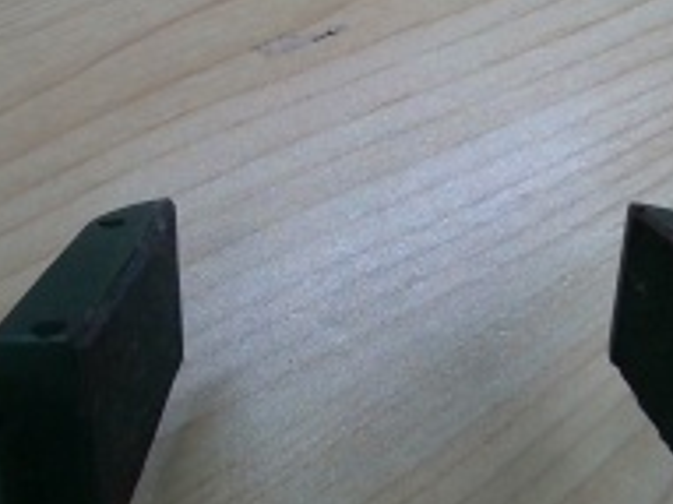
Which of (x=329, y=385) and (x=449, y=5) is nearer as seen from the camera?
(x=329, y=385)

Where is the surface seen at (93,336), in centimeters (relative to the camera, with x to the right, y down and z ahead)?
(-2.2, 0.8, 6.9)

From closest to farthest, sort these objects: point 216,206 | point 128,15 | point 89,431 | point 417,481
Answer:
point 89,431 < point 417,481 < point 216,206 < point 128,15

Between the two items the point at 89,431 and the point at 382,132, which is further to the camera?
the point at 382,132

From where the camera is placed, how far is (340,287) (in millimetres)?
128

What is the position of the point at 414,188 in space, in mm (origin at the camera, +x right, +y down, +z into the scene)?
(14, -12, 138)

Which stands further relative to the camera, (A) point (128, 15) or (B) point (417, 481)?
(A) point (128, 15)

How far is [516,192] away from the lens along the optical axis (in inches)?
5.46

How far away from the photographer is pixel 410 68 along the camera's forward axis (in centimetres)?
15.2

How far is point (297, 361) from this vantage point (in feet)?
0.40

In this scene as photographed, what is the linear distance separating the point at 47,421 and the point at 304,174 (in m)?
0.08

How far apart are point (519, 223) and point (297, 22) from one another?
0.06 metres

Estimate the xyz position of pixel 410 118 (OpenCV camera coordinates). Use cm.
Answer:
(1.4, -2.6, 14.6)

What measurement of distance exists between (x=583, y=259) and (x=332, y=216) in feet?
0.14

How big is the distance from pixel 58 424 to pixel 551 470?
0.248ft

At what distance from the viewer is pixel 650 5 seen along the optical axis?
0.16m

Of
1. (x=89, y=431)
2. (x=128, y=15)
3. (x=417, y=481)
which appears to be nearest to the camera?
(x=89, y=431)

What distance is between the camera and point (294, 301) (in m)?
0.13

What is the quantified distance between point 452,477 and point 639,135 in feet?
0.25

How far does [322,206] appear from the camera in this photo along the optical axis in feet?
0.44

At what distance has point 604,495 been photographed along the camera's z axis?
0.372 ft

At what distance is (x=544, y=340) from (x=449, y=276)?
0.02 metres

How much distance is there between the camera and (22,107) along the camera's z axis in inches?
5.63
